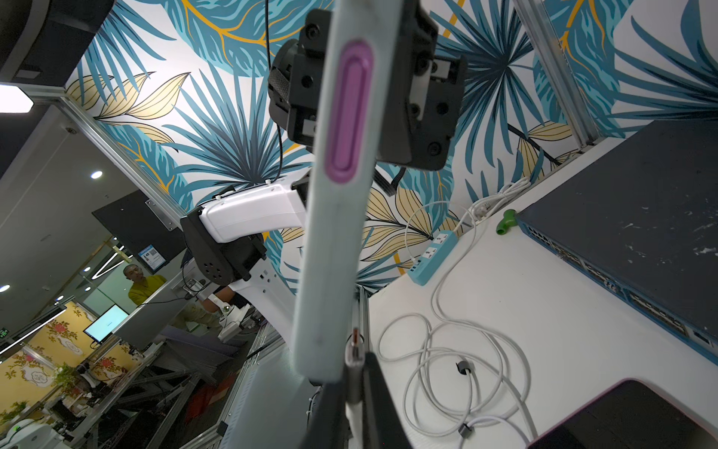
Operator: From this vantage point, how far off is the spot at pixel (534,140)?
1: 1112 mm
2: 3047 mm
3: 672 mm
4: 1841 mm
Robot: 3: 672 mm
Operator: the depth at the spot at pixel (171,177)?
1: 1146 mm
2: 730 mm
Robot: 2: 730 mm
Operator: what's the real distance the spot at pixel (192,235) to the spot at pixel (534,140)
1: 1831 mm
2: 1223 mm
3: 817 mm
4: 2741 mm
Robot: 3: 817 mm
